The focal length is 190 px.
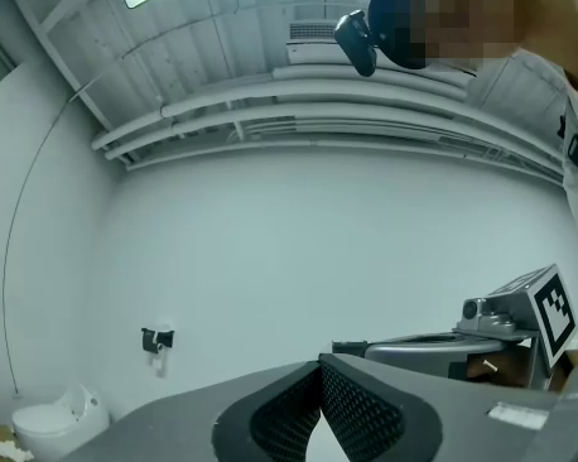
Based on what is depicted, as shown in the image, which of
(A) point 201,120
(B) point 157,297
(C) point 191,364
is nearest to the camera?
(C) point 191,364

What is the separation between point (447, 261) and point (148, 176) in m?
2.54

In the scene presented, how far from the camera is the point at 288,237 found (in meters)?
1.15

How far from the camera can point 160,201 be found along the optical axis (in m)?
1.44

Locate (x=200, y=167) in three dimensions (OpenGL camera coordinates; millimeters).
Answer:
(-754, 549, -1555)

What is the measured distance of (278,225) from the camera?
1199 millimetres

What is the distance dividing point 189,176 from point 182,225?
476mm

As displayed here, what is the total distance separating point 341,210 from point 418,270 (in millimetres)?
612

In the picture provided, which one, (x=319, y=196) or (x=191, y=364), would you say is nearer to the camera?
(x=191, y=364)

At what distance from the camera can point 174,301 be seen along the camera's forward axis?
105.0 centimetres

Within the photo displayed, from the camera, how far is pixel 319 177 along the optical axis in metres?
1.34

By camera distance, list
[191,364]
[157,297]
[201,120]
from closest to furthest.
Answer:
[191,364]
[157,297]
[201,120]

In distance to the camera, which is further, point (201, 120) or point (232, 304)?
point (201, 120)

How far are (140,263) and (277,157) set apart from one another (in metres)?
1.29

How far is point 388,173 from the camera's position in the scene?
4.303 ft

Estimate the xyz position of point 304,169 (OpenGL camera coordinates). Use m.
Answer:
(0.111, 0.455, -1.393)

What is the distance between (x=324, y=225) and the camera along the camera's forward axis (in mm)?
1162

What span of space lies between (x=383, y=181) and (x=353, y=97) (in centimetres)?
61.8

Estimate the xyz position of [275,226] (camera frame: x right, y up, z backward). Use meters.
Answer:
(-0.083, 0.028, -1.198)

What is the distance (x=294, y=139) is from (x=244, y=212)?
69.5cm

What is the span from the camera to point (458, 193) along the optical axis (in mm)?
1180

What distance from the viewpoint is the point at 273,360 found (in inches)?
33.09
